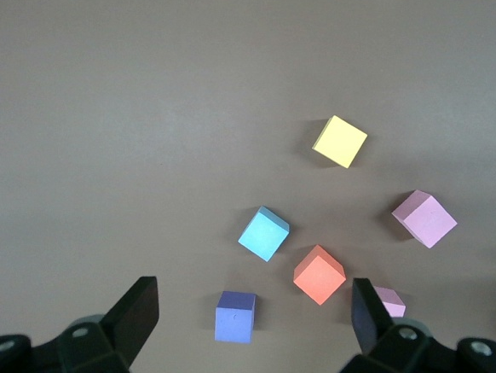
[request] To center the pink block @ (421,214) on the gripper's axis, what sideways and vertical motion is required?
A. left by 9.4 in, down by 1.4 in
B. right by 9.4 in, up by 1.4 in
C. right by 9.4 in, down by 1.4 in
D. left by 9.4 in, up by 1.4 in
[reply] C
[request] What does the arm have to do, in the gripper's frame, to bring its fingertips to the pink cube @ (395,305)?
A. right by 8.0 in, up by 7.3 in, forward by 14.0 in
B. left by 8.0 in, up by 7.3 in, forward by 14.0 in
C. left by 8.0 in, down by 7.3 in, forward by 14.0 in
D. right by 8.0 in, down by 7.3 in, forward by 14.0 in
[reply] D
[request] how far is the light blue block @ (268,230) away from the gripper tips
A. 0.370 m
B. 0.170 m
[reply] A
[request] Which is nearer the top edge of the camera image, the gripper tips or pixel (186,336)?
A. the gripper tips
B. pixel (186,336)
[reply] A
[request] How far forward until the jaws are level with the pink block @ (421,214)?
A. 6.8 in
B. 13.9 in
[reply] B
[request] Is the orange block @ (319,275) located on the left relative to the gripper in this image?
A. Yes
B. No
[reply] B
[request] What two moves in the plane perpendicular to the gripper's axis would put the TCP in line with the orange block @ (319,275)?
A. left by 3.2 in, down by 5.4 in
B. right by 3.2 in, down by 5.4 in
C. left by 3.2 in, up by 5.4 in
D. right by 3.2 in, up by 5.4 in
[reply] B
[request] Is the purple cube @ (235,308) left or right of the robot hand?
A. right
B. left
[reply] B
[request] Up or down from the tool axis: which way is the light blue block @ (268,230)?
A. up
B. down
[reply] B
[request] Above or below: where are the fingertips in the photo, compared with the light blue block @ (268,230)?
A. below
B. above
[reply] A
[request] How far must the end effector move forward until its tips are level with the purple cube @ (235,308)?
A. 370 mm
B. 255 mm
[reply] A
